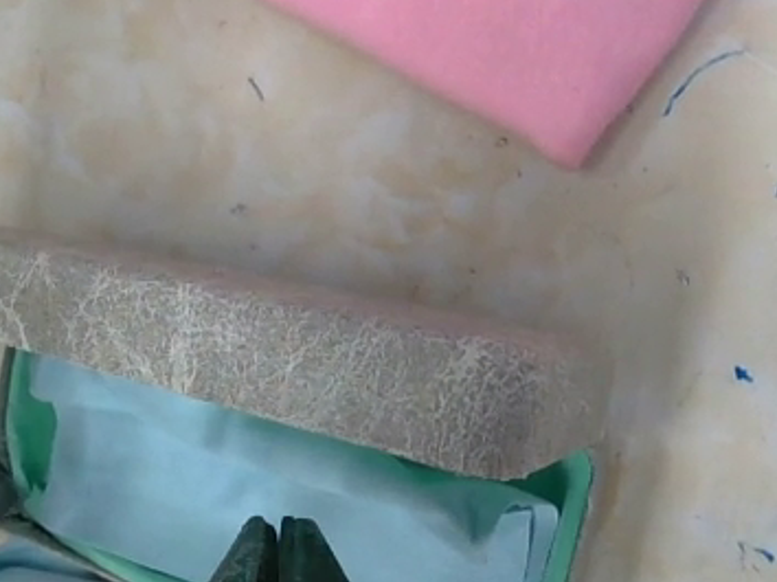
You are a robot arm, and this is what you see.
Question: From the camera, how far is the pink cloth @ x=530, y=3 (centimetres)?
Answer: 16.3

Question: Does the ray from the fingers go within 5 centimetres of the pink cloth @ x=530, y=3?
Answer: No

